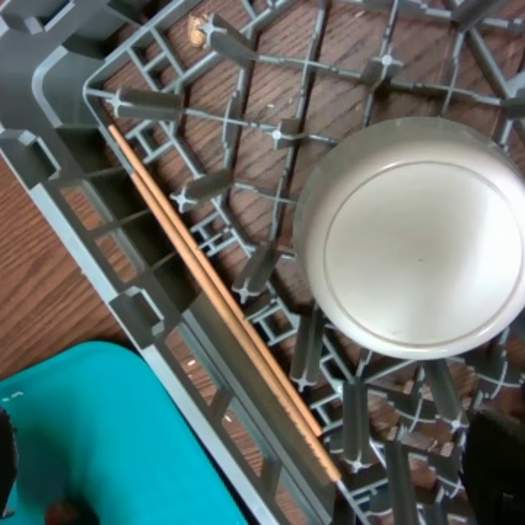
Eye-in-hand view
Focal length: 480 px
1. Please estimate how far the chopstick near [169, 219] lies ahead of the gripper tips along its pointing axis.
8in
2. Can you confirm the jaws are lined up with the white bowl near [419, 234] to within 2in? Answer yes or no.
no
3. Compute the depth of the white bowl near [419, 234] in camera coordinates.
8in
